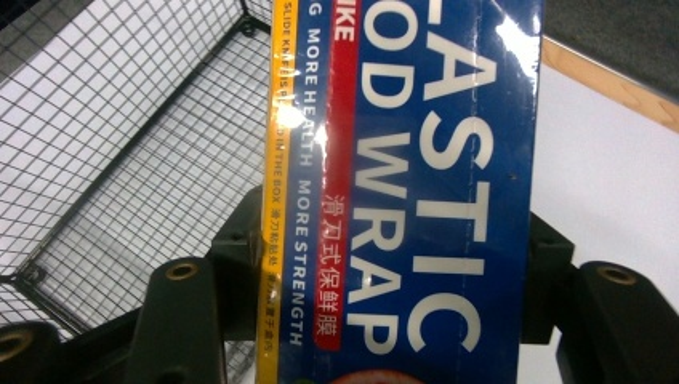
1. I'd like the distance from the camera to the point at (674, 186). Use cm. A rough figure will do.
31 cm.
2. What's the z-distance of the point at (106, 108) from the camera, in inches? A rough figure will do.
13 in.
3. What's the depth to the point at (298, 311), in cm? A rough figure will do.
6 cm.
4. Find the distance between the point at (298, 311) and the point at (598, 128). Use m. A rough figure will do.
0.37 m.
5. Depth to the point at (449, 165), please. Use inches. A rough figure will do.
2 in.
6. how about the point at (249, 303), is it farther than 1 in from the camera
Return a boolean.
True
